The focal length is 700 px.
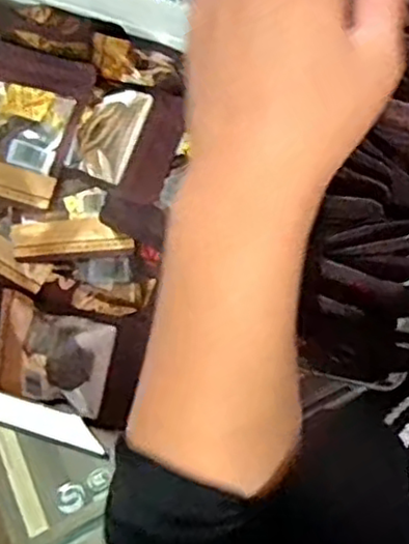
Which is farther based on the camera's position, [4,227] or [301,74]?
[4,227]

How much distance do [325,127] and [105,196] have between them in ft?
0.81

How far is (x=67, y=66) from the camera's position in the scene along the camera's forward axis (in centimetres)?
47.1

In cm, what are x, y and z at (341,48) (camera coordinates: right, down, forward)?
(5.2, -8.5, 25.4)

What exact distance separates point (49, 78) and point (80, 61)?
0.03 meters

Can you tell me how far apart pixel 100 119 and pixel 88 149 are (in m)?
0.02

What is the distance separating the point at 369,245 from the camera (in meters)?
0.39

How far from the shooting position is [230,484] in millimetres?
289

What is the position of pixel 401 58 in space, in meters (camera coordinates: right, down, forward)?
(0.079, -0.086, 0.268)

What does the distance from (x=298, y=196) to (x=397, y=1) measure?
0.306 feet

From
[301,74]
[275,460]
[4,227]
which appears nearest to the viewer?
[301,74]

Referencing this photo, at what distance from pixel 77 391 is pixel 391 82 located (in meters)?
0.31

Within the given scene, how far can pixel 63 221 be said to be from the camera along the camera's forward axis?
485 mm

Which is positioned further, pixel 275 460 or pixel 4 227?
pixel 4 227

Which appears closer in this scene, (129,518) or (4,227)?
(129,518)

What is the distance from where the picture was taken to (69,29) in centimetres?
44.3

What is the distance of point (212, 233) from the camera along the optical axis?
27.4cm

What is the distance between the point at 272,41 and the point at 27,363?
31.0 centimetres

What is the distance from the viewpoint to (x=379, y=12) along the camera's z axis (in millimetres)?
268

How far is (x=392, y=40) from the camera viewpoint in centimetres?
26.5

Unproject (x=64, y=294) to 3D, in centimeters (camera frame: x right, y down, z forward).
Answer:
(-9.3, 1.3, 49.6)

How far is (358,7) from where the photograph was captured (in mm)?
275

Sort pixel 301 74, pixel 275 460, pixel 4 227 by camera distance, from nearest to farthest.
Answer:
pixel 301 74 < pixel 275 460 < pixel 4 227
